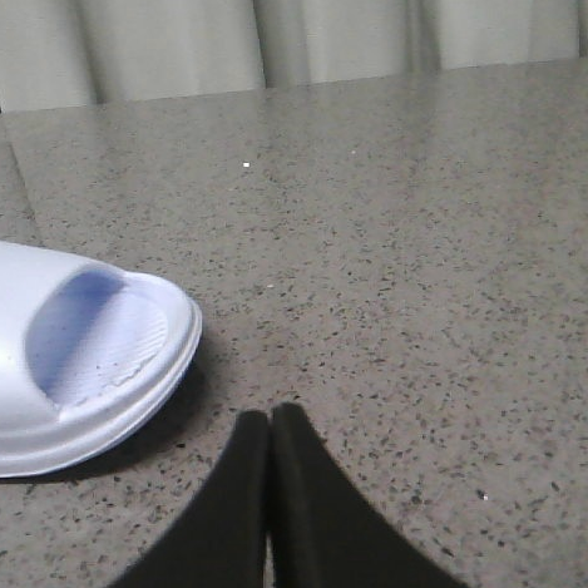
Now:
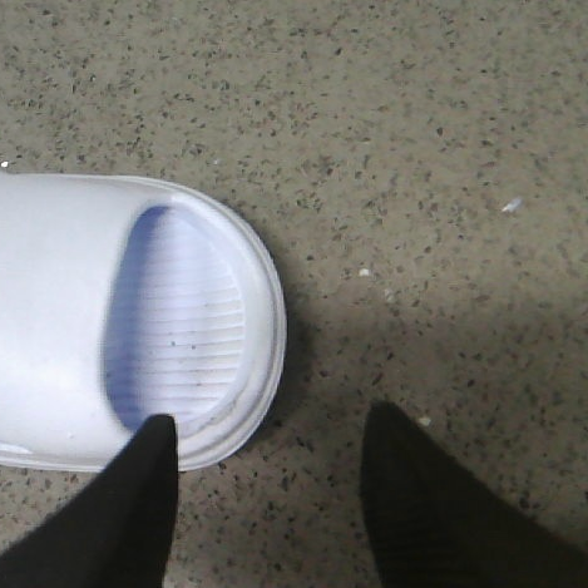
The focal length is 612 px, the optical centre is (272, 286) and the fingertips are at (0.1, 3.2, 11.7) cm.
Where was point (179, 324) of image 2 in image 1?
[109, 355]
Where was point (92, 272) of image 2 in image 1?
[33, 291]
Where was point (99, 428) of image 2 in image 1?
[12, 372]
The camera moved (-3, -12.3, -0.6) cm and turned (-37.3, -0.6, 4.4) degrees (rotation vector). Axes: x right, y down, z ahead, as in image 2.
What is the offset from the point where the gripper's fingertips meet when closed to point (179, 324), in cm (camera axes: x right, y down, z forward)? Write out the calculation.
Same point in image 1: (109, 355)
Lens distortion: small
Without the rotation = (109, 355) rotated by (37.3, 0.6, -4.4) degrees = (82, -63)
Parallax in y = -63 − 324 = -387 px
Pixels from centre = -63 − 286 = -349 px
Depth = (focal length × move down − pixels from centre × move ahead) / parallax = (612 × (-12.3) − (-349) × (-0.6)) / (-387) = (-7527.6 − 209.4) / (-387) = -7737 / (-387) = 20.0 cm
Right of the camera = (x − centre x) × depth / focal length = (179 − 272) × 20.0 / 612 = -3.0 cm
Down from the camera = (y − centre y) × depth / focal length = (324 − 286) × 20.0 / 612 = 1.2 cm
Offset = (right, down, depth) − fingertips = (-3.0, 1.2, 20.0) − (0.1, 3.2, 11.7) = (-3.1, -2.0, 8.3) cm
Between the fingers? no
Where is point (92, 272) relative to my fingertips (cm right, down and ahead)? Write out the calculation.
Same point in image 1: (33, 291)
Lens distortion: small
Without the rotation = (33, 291) rotated by (37.3, 0.6, -4.4) degrees = (-31, -145)
Parallax in y = -145 − 272 = -417 px
Pixels from centre = -145 − 286 = -431 px
Depth = (focal length × move down − pixels from centre × move ahead) / parallax = (612 × (-12.3) − (-431) × (-0.6)) / (-417) = (-7527.6 − 258.6) / (-417) = -7786.2 / (-417) = 18.7 cm
Right of the camera = (x − centre x) × depth / focal length = (92 − 272) × 18.7 / 612 = -5.5 cm
Down from the camera = (y − centre y) × depth / focal length = (272 − 286) × 18.7 / 612 = -0.4 cm
Offset = (right, down, depth) − fingertips = (-5.5, -0.4, 18.7) − (0.1, 3.2, 11.7) = (-5.6, -3.6, 7.0) cm
Between the fingers? no
